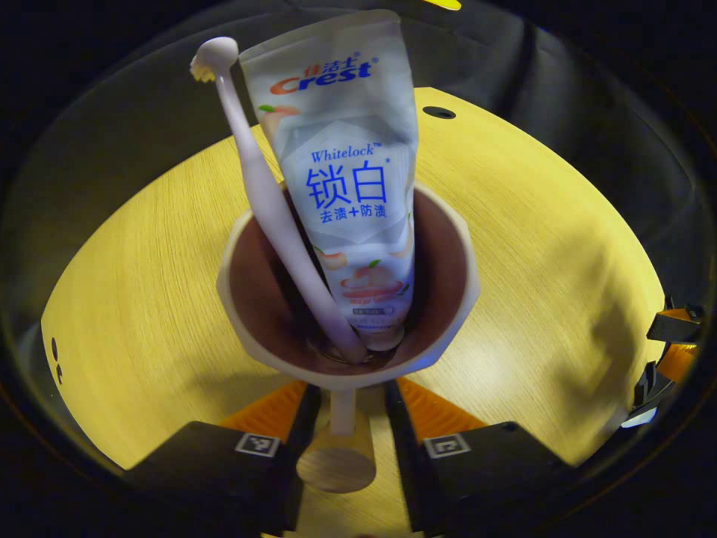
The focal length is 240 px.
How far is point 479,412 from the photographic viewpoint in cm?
12.9

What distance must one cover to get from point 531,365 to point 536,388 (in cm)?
2.7

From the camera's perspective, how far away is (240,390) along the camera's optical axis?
13.5 centimetres

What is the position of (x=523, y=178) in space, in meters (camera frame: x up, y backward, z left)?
(0.128, -0.224, -0.205)

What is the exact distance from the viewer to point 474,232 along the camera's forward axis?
0.621ft

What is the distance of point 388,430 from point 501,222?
22.0 cm

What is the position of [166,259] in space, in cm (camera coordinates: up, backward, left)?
(1.2, -17.6, 18.6)

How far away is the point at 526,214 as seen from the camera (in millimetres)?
200

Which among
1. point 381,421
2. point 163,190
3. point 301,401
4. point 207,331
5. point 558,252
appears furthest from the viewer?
point 163,190

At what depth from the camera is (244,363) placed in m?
0.144

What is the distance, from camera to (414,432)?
6.9 centimetres

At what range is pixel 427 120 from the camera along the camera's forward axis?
0.874ft

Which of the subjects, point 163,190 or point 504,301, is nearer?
point 504,301

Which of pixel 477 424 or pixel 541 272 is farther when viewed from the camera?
pixel 541 272

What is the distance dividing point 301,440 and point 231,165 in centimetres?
29.2

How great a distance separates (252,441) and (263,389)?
3.84 inches

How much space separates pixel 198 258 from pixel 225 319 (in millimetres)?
70

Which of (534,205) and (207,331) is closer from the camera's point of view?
(207,331)

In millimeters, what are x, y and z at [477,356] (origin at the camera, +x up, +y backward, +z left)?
(-71, -147, -87)

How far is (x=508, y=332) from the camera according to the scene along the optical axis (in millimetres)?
154

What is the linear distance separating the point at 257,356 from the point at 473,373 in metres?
0.149

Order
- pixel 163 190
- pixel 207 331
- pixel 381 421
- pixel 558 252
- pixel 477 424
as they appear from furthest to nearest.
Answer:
pixel 163 190
pixel 558 252
pixel 207 331
pixel 381 421
pixel 477 424

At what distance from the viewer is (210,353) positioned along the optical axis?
0.145 meters
